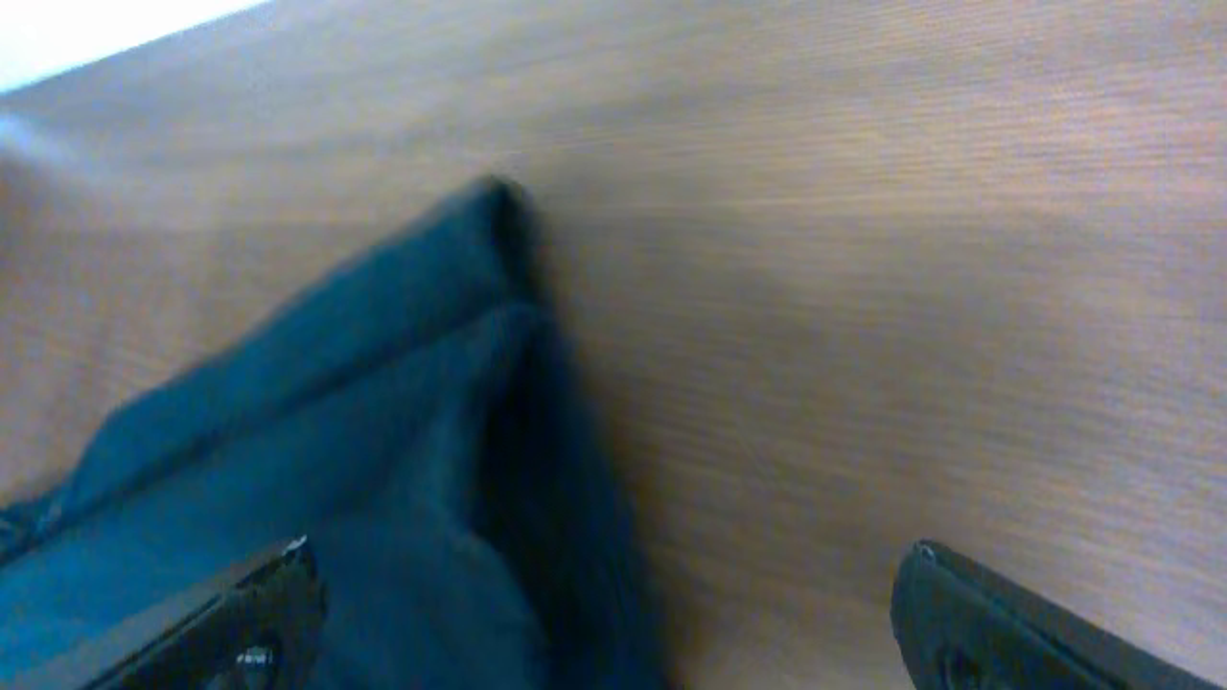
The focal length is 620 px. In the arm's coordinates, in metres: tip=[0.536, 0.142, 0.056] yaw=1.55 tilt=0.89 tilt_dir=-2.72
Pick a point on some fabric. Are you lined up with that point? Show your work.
Fabric: pixel (380, 432)
Where the gripper would land if lowered straight down: (731, 572)
Error right in the image ≈ -0.118 m
Error up in the image ≈ 0.044 m
Image right, in the arm's axes = (cos(yaw), sin(yaw)) = (cos(1.55), sin(1.55)) = (0.021, 1.000)
Image up, in the arm's axes = (-sin(yaw), cos(yaw)) = (-1.000, 0.021)
Move = error right × image right + error up × image up = -0.118 × (0.021, 1.000) + 0.044 × (-1.000, 0.021) = (-0.046, -0.117) m
Goal = tip + move = (0.536, 0.142) + (-0.046, -0.117) = (0.490, 0.025) m
Distance to move = √((-0.046)² + (-0.117)²) = 0.126 m
Lined up (within 0.02 m)? 0.126 ≥ 0.02, so no
